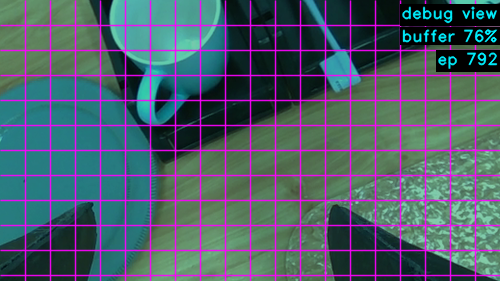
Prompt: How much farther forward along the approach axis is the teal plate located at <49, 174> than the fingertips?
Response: about 16.3 cm

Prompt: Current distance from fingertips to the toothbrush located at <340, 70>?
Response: about 21.0 cm

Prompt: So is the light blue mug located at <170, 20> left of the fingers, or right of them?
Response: left

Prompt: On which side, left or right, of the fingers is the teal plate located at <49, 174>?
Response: left

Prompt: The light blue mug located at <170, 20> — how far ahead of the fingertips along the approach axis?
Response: about 24.0 cm

